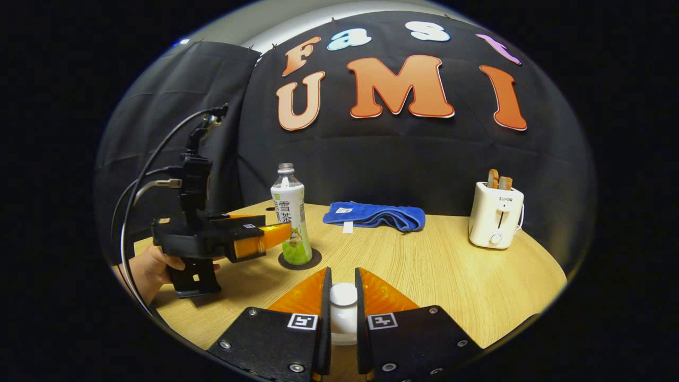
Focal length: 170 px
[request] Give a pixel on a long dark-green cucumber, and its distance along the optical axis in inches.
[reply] No long dark-green cucumber visible
[request] Check whether the distance from the camera to the table @ (435, 265) exceeds 4.9 inches. Answer yes or no.
[reply] Yes
[request] How far is the spot at pixel (462, 273) from the spot at pixel (235, 159)?
[reply] About 45.8 inches
[request] Please tell me the depth of the spot at pixel (424, 210) as seen from the camera.
[reply] About 22.7 inches
